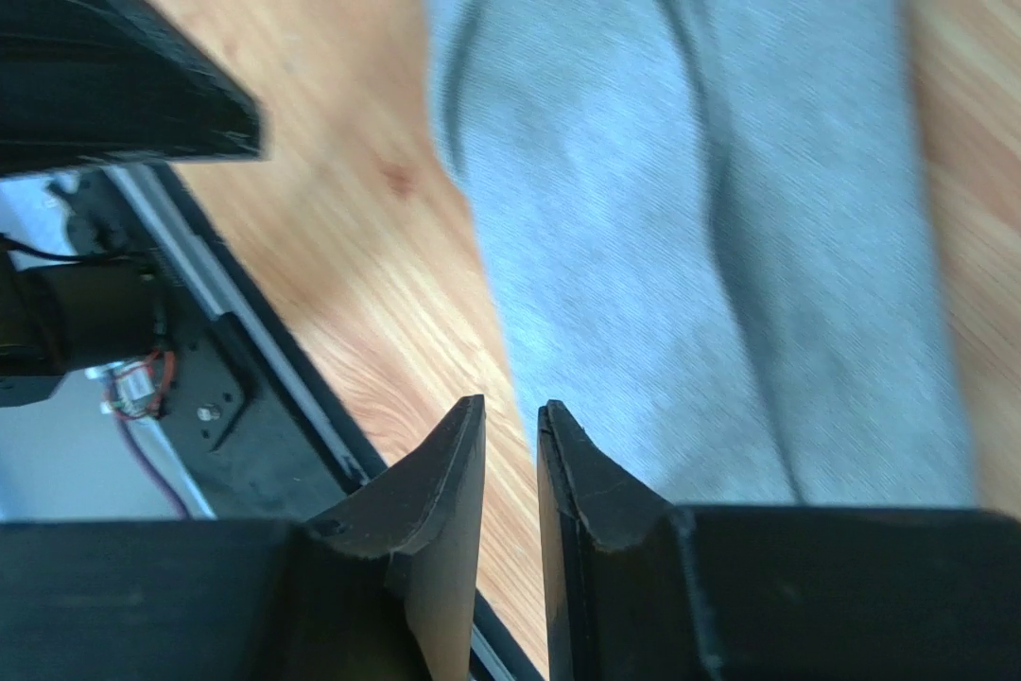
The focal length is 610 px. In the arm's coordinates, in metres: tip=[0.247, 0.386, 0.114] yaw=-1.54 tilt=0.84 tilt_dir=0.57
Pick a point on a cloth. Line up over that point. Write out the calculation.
Cloth: at (675, 135)
Where the gripper would land: (631, 345)
Offset right in the image ≈ 0.013 m
Offset up in the image ≈ 0.074 m
Image right, in the arm's axes = (cos(yaw), sin(yaw)) = (cos(-1.54), sin(-1.54)) = (0.031, -1.000)
Image up, in the arm's axes = (-sin(yaw), cos(yaw)) = (1.000, 0.031)
Move = offset right × image right + offset up × image up = 0.013 × (0.031, -1.000) + 0.074 × (1.000, 0.031) = (0.074, -0.011) m
Target = tip + move = (0.247, 0.386) + (0.074, -0.011) = (0.321, 0.375) m
Distance to move = √(0.074² + (-0.011)²) = 0.075 m
Lined up before the move (within 0.02 m)? 0.075 ≥ 0.02, so no
